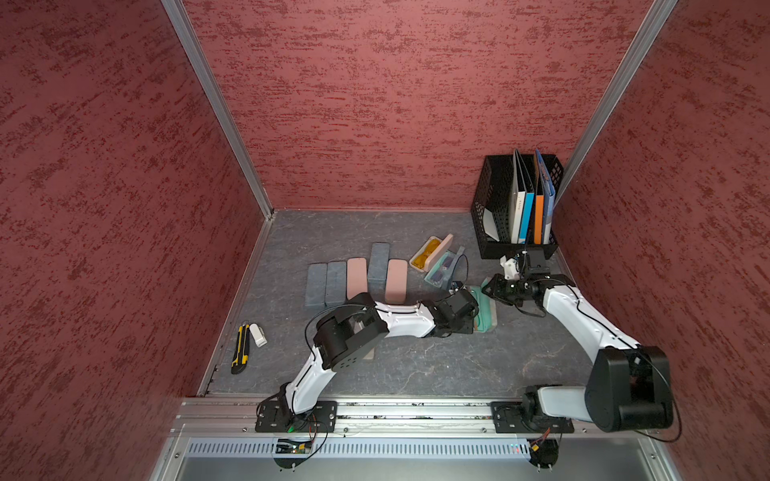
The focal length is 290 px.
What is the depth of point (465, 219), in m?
1.21
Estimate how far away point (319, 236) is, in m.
1.14
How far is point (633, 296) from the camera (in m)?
0.82
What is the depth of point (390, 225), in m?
1.19
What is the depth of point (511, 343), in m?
0.89
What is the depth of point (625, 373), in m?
0.42
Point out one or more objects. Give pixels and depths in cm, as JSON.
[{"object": "closed grey glasses case", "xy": [317, 273], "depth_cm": 99.9}, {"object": "white book", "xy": [517, 203], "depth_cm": 89.7}, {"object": "black mesh file holder", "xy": [490, 211], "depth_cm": 121.9}, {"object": "cyan book", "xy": [526, 225], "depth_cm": 96.2}, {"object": "blue book", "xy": [548, 200], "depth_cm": 86.7}, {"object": "orange book", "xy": [538, 202], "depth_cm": 89.4}]
